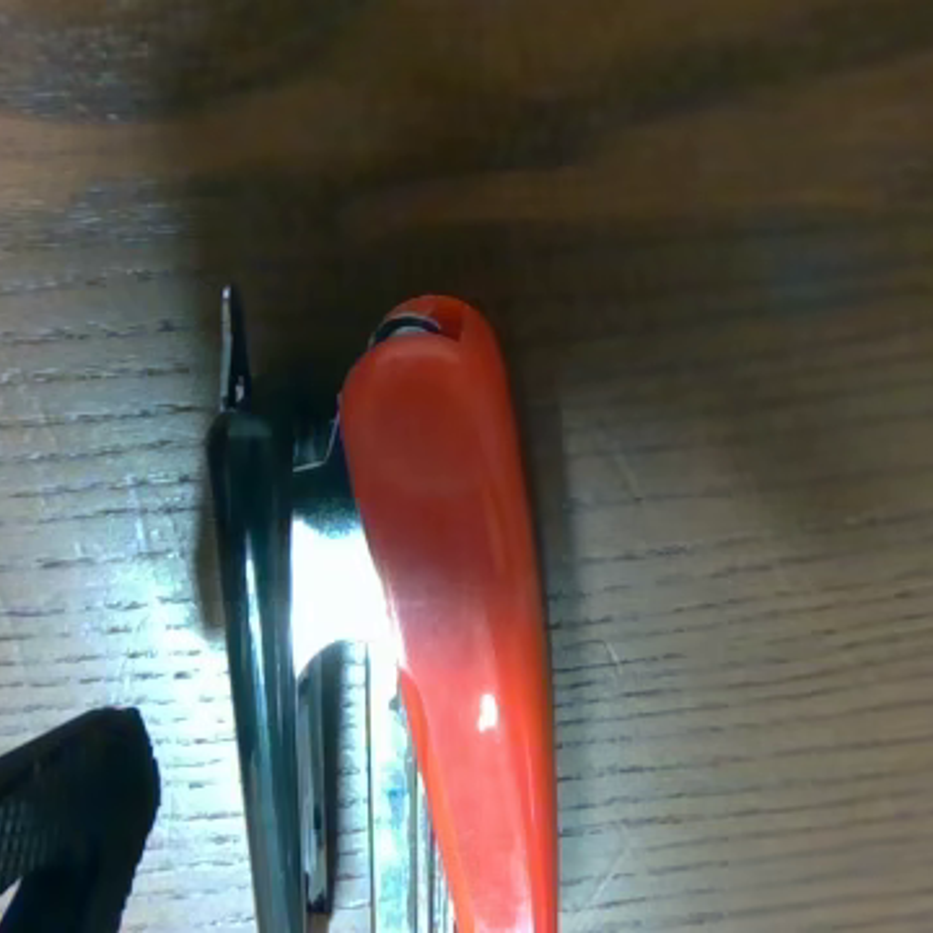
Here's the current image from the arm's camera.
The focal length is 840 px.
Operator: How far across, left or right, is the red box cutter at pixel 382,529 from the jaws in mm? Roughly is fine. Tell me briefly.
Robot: Should be 17 millimeters to the left.
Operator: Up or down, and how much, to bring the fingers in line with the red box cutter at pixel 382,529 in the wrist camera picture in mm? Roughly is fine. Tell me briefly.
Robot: Approximately 30 millimeters up.
